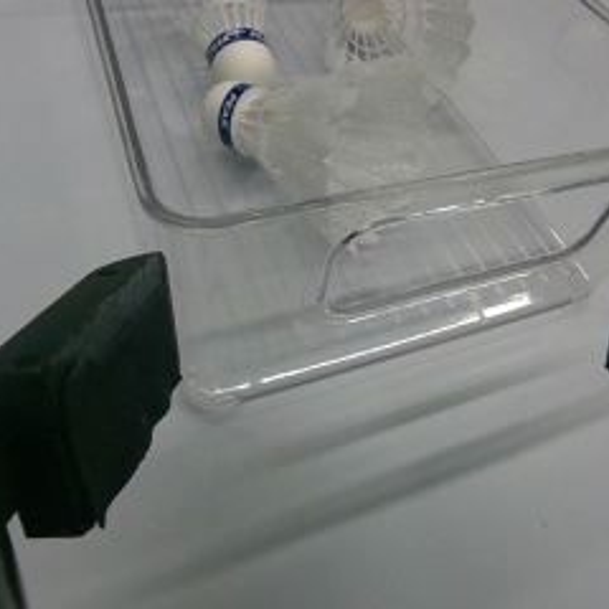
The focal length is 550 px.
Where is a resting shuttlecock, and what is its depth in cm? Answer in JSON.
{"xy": [331, 130], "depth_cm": 15.5}
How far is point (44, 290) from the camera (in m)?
0.168
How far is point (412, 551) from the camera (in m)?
0.140
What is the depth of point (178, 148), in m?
0.218
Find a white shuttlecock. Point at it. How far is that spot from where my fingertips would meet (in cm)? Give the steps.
Where the fingertips would meet: pixel (405, 336), depth: about 11.2 cm
White shuttlecock: pixel (379, 29), depth: about 26.0 cm
Ahead = object depth - fingertip depth = 26.0 - 11.2 = 14.8 cm
Right of the fingertips: about 0.2 cm
Down from the fingertips: about -13.7 cm
Straight-line distance = sqrt(ahead^2 + right^2 + down^2) = sqrt(14.8^2 + 0.2^2 + (-13.7)^2) = 20.2 cm
